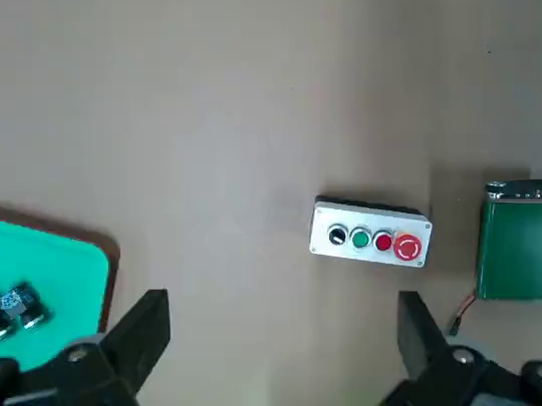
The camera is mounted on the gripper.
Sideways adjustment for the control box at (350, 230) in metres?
0.064 m right
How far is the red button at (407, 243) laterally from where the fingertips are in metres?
0.143 m right
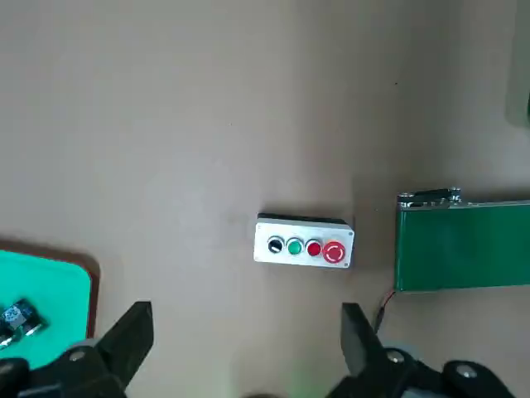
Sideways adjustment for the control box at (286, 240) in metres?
0.035 m right
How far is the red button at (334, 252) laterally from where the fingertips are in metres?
0.116 m right
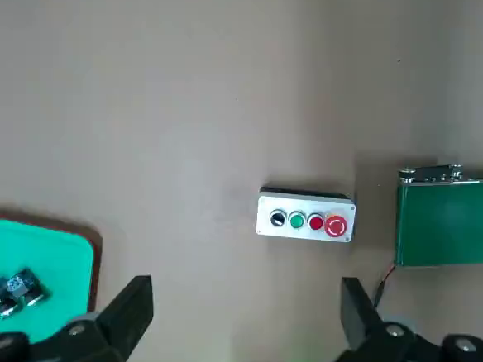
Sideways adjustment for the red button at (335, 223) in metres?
0.120 m right
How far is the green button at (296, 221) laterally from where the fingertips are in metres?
0.054 m right
